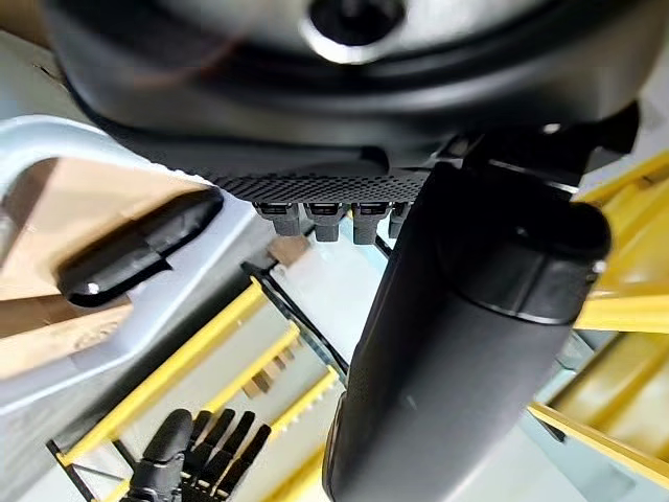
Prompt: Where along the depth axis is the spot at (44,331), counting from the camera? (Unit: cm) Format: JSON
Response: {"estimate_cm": 50.2}

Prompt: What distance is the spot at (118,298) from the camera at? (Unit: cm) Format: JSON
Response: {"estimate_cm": 61.2}

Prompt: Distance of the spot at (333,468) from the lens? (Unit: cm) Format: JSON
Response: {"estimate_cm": 9.3}

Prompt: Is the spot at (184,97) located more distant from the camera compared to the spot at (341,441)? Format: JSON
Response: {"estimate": false}

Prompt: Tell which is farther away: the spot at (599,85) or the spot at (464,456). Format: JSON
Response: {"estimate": "spot at (464,456)"}

